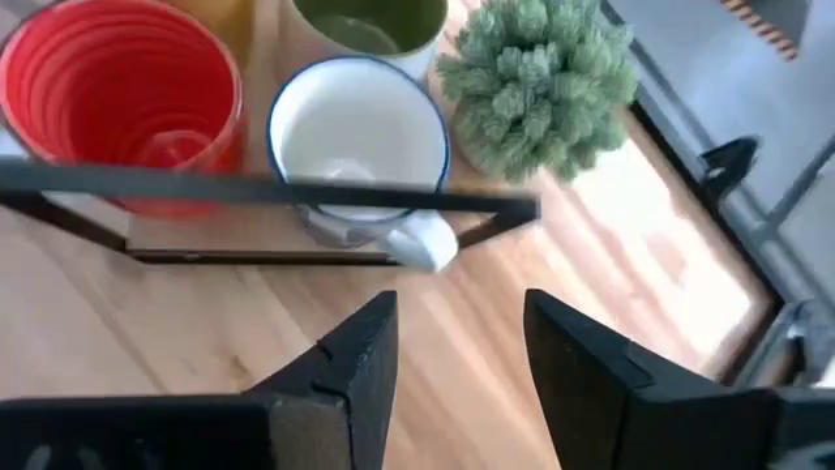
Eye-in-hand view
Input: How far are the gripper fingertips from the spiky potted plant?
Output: Right now, the spiky potted plant is 210 millimetres from the gripper tips.
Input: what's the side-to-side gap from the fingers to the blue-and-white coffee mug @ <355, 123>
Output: The lateral move that lines the hand up with the blue-and-white coffee mug @ <355, 123> is 45 millimetres left.
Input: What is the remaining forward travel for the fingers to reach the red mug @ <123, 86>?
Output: Along the gripper's pointing direction, the red mug @ <123, 86> lies ahead of the fingertips by 126 millimetres.
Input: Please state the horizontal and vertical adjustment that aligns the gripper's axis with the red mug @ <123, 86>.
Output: In the gripper frame, pointing the fingers straight at the red mug @ <123, 86> calls for a shift of 163 millimetres left and 51 millimetres up.
